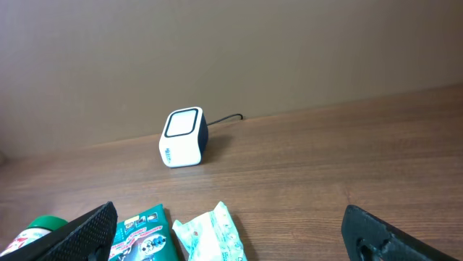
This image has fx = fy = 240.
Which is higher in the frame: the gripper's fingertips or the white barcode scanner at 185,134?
the white barcode scanner at 185,134
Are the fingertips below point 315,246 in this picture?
no
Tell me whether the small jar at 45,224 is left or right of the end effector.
left
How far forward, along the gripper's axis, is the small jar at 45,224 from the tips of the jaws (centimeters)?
~17.7 centimeters
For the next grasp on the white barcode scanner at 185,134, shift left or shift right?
left
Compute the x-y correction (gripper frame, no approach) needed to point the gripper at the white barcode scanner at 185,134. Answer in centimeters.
left 9.4 centimeters, down 14.2 centimeters
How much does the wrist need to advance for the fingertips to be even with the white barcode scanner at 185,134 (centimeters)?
~37.1 centimeters
